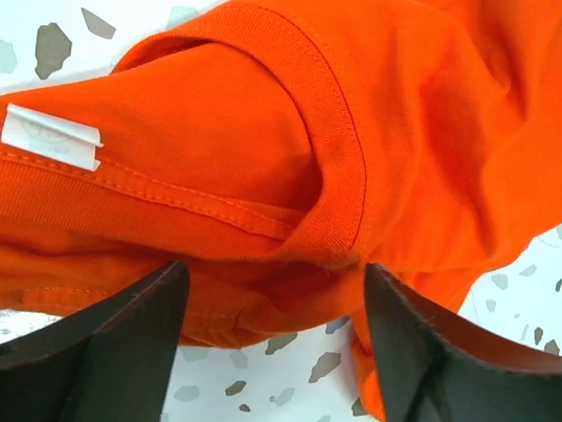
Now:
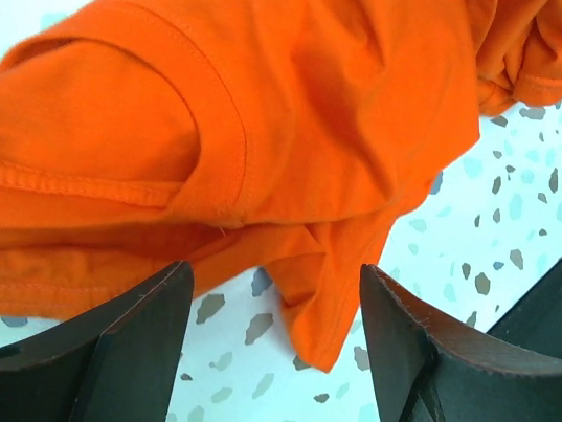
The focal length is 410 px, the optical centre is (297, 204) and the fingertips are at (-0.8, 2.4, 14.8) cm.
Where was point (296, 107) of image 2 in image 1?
[418, 147]
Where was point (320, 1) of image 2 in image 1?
[467, 36]
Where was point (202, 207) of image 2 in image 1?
[317, 247]
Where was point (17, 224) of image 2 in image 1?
[119, 233]
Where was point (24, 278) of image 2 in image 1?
[112, 287]
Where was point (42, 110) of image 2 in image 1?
[164, 113]
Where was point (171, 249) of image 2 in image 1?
[266, 282]
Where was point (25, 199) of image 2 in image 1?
[129, 205]
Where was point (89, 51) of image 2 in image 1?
[219, 56]
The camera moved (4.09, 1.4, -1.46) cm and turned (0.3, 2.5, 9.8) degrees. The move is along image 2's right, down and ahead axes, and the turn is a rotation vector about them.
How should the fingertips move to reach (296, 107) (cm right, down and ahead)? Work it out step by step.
Same point in image 1: (418, 147)
Lens distortion: small
Without the rotation = (418, 147) rotated by (-0.3, -2.5, -9.8) degrees = (388, 132)
Shift in x = 388 - 296 = 92 px
Pixels from centre = 388 - 297 = 91 px
Depth = (focal length × move right - pixels from centre × move ahead) / shift = (410 × 4.09 - 91 × (-1.46)) / 92 = (1676.9 - (-132.86)) / 92 = 1809.76 / 92 = 19.7 cm
Right of the camera = (x - centre x) × depth / focal length = (296 - 297) × 19.7 / 410 = 0.0 cm
Down from the camera = (y - centre y) × depth / focal length = (107 - 204) × 19.7 / 410 = -4.7 cm
From the fingertips = (right, down, depth) - fingertips = (0.0, -4.7, 19.7) - (-0.8, 2.4, 14.8) = (0.8, -7.1, 4.9) cm
Would the fingertips close on that exact spot? no
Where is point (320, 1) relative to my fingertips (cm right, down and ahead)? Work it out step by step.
Same point in image 1: (467, 36)
Lens distortion: small
Without the rotation = (467, 36) rotated by (-0.3, -2.5, -9.8) degrees = (416, 17)
Shift in x = 416 - 320 = 96 px
Pixels from centre = 416 - 297 = 119 px
Depth = (focal length × move right - pixels from centre × move ahead) / shift = (410 × 4.09 - 119 × (-1.46)) / 96 = (1676.9 - (-173.74)) / 96 = 1850.64 / 96 = 19.3 cm
Right of the camera = (x - centre x) × depth / focal length = (320 - 297) × 19.3 / 410 = 1.1 cm
Down from the camera = (y - centre y) × depth / focal length = (1 - 204) × 19.3 / 410 = -9.6 cm
From the fingertips = (right, down, depth) - fingertips = (1.1, -9.6, 19.3) - (-0.8, 2.4, 14.8) = (1.9, -12.0, 4.5) cm
Would the fingertips close on that exact spot? no
